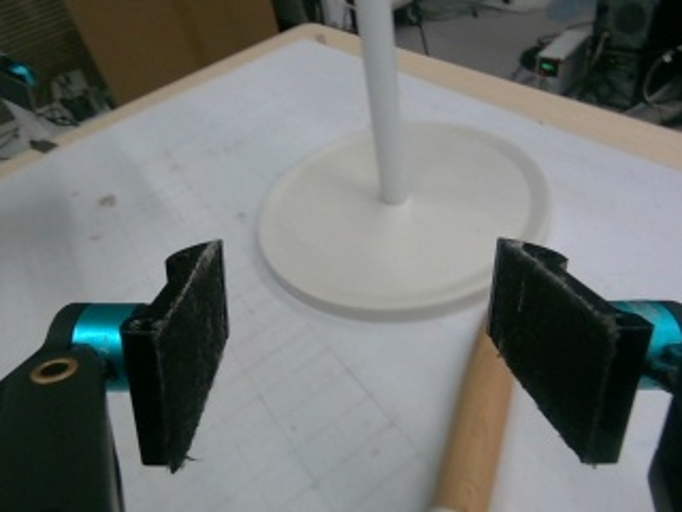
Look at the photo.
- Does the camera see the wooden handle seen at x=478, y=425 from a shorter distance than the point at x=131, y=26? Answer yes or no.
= Yes
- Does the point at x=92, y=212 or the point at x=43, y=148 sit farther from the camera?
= point at x=43, y=148
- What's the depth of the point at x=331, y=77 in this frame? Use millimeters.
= 538
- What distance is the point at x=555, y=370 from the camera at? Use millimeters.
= 78
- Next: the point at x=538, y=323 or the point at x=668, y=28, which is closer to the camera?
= point at x=538, y=323
